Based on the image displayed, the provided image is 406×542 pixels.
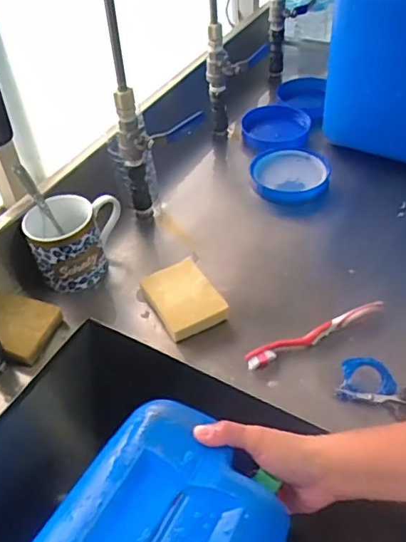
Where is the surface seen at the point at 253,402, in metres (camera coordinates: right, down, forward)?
(0.054, 0.141, 0.591)

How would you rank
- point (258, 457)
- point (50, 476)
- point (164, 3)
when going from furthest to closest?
point (164, 3) > point (50, 476) > point (258, 457)

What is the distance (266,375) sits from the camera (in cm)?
60.9

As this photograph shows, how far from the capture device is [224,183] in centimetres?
95.4

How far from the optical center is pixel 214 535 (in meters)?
0.431

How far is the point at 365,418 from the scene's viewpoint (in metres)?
0.563

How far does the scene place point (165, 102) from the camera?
0.948 m

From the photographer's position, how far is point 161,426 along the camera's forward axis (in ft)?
1.625

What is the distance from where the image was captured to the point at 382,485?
18.11 inches

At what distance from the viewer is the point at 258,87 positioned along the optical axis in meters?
1.106

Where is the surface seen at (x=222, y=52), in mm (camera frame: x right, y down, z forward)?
(32, -356, 841)

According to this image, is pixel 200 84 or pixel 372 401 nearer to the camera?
pixel 372 401

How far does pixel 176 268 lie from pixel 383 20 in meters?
0.439

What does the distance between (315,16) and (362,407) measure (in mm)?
942

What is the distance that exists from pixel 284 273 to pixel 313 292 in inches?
1.84

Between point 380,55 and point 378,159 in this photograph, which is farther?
point 378,159

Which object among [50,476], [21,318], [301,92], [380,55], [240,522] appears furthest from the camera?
[301,92]

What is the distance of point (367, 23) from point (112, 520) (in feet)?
2.232

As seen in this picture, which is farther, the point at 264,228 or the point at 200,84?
the point at 200,84

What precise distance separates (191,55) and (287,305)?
923 mm

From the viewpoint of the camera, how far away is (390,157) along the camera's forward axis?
838mm

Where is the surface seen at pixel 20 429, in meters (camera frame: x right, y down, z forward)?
(-0.268, 0.230, 0.791)

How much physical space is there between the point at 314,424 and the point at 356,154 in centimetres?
47.1
